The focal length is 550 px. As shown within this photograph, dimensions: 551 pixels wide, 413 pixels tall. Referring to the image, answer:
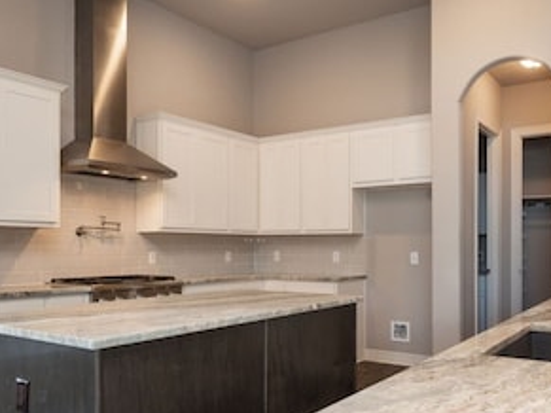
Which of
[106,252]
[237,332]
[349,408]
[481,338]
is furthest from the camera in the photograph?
[106,252]

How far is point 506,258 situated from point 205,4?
4107 millimetres

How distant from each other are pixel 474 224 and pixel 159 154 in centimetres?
277

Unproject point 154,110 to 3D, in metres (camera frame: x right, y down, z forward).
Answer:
(-1.13, -0.88, 5.25)

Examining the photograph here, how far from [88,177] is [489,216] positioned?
4.07 m

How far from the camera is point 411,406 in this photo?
102cm

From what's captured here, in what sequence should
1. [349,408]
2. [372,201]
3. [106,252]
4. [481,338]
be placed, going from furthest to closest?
[372,201]
[106,252]
[481,338]
[349,408]

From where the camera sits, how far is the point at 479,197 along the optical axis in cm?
571

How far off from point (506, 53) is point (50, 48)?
3.45 metres

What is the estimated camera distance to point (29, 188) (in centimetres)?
379

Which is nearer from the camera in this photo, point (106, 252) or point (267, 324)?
point (267, 324)

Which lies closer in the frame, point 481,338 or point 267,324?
point 481,338

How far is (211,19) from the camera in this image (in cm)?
562

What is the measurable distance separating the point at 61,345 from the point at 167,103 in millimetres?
3912

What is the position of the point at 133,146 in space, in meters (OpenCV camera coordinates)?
(-1.18, -0.48, 4.64)

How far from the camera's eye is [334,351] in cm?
291

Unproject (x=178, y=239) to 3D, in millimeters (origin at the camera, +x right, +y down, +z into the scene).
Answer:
(-940, 341, 5362)

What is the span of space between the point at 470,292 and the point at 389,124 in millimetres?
1647

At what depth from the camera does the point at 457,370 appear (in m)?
1.32

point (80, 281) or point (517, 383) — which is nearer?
point (517, 383)

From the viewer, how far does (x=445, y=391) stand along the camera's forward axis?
113 cm

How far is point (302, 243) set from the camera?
5887 millimetres

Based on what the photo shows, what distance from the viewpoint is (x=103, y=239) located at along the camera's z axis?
4.66m
